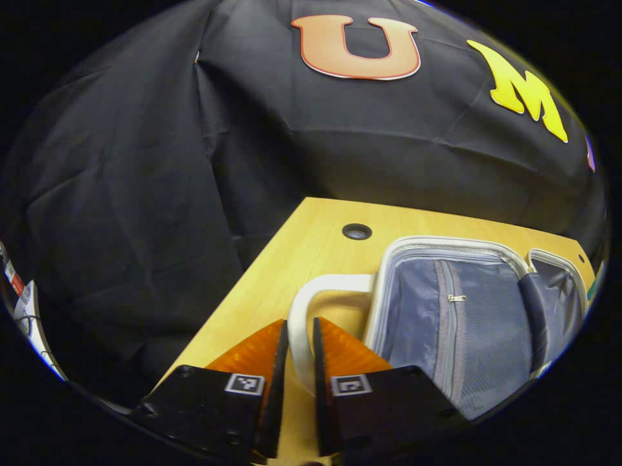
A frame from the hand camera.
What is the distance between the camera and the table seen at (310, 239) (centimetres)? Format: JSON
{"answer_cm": 33.6}
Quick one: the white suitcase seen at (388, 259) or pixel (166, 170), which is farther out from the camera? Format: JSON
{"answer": "pixel (166, 170)"}
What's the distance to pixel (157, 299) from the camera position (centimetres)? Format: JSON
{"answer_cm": 45.7}
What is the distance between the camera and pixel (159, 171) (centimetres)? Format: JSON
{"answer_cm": 35.2}
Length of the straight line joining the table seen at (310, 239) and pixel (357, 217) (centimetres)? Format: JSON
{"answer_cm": 12.5}
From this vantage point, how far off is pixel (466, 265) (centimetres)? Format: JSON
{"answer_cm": 20.6}
